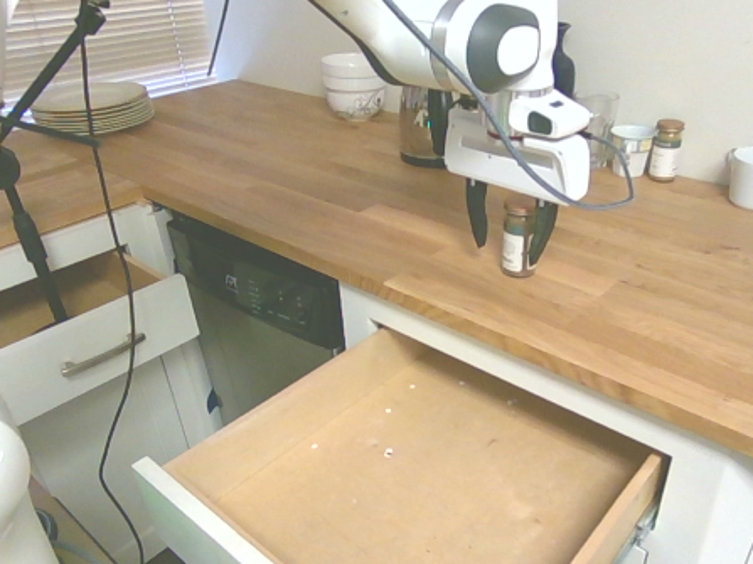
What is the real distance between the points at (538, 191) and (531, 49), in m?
0.169
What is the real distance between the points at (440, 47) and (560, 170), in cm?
19.7
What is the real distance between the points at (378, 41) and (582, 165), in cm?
26.2
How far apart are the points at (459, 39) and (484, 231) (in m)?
0.300
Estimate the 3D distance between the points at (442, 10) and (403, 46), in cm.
5.4
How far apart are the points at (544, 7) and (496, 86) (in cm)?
11.1
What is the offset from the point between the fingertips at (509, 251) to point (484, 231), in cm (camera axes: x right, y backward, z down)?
-3.3, -1.0, -2.8
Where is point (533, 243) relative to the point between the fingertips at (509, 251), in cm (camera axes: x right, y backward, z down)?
2.4, 4.9, -0.6
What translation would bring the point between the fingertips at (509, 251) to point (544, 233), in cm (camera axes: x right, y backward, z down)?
3.7, 5.7, -1.8
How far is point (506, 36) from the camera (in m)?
0.635
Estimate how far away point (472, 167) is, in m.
0.838
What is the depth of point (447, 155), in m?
0.860
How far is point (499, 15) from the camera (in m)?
0.628
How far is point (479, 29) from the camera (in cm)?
62.4
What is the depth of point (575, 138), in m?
0.738
